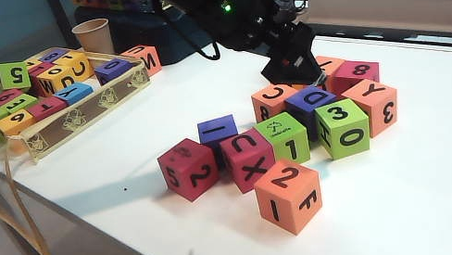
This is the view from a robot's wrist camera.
Does the orange block located at (x=288, y=190) surpass 120 millimeters in width? Reply YES or NO. Answer: NO
Does the lime green block located at (x=342, y=123) surpass 29 millimeters in width? Reply YES or NO. Answer: YES
Distance of the orange block located at (x=288, y=190) from the lens, in millimetres? Number only. Answer: 431
If you stretched a string from the lime green block located at (x=342, y=123) straight to the orange block located at (x=288, y=190), how long would it be, in millimetres? Number only. Answer: 129
